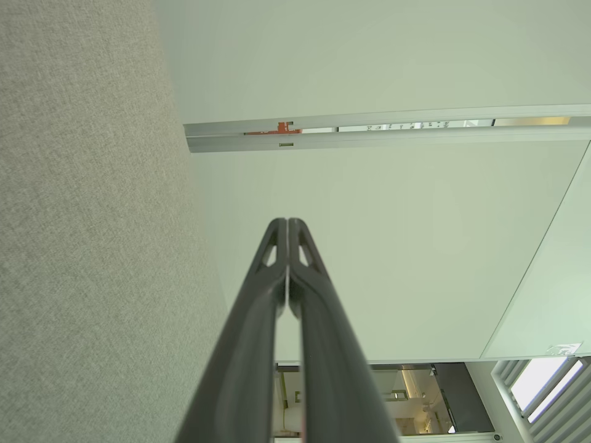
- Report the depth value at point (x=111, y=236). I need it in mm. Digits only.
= 221
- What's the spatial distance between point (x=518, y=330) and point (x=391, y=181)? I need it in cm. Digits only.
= 84.5
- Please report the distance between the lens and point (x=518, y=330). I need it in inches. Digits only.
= 45.2
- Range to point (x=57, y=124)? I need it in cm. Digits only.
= 17.0
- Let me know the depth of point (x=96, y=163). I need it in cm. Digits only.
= 20.5
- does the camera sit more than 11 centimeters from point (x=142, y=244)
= yes
